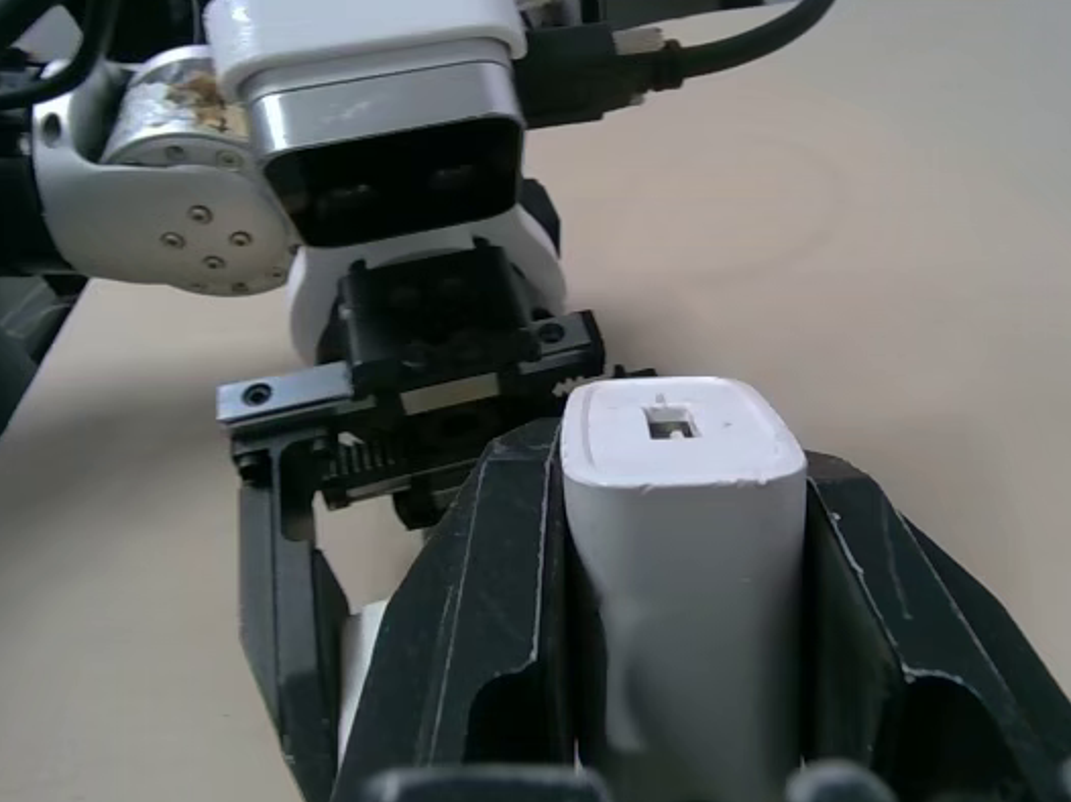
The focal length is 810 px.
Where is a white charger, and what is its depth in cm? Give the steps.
Pixel: (681, 467)
Opposite edges: (597, 608), (797, 608)
Apparent size = 797 - 597 = 200 px
True size ≈ 1.8 cm
Depth = focal length × true size / apparent size = 810 × 1.8 / 200 = 7.3 cm
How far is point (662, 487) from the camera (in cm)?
6.7
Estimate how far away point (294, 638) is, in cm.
13.0
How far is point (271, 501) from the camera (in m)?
0.152
